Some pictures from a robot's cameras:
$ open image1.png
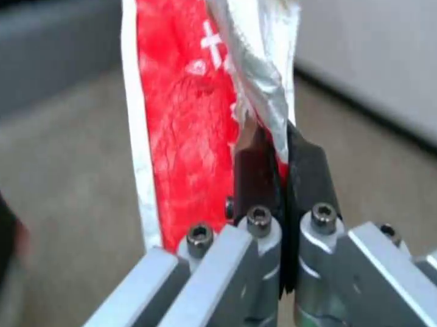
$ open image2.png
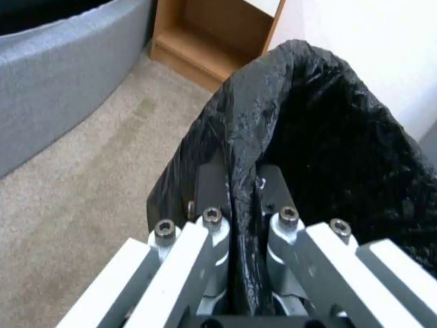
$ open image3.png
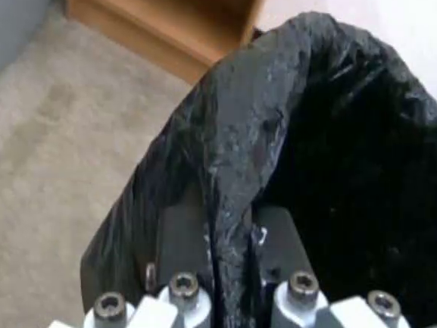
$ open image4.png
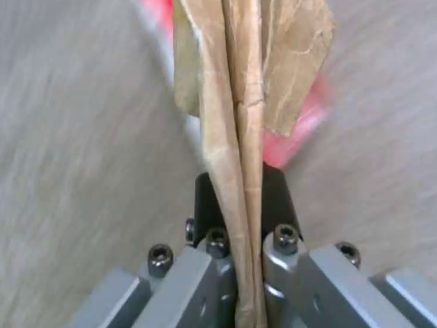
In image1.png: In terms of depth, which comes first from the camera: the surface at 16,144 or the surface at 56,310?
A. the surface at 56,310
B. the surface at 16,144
A

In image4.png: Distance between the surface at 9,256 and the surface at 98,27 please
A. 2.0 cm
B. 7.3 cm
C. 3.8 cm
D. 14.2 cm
D

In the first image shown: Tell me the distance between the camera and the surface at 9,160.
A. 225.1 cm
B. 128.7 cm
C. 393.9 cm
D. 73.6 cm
D

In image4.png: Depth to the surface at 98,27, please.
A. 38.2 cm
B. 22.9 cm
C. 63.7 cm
B

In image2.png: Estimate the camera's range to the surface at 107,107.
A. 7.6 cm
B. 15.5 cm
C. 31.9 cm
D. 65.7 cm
D

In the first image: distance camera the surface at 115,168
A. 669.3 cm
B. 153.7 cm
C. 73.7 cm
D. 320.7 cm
C

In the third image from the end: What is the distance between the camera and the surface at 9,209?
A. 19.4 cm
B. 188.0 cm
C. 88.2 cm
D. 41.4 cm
D

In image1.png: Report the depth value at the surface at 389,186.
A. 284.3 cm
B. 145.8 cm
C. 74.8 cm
C

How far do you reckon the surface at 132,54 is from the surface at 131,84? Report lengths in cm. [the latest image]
2.0 cm

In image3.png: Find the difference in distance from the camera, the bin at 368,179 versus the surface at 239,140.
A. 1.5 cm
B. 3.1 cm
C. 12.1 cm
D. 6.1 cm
C

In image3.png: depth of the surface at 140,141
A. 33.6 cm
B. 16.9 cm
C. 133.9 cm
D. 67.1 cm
D

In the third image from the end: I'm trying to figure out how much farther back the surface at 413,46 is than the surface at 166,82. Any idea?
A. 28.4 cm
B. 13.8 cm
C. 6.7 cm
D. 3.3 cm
B

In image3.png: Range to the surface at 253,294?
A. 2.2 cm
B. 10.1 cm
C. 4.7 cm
B

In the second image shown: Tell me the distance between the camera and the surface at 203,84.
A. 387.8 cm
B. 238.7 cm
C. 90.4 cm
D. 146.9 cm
C

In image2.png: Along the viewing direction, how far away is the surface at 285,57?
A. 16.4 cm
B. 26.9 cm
A

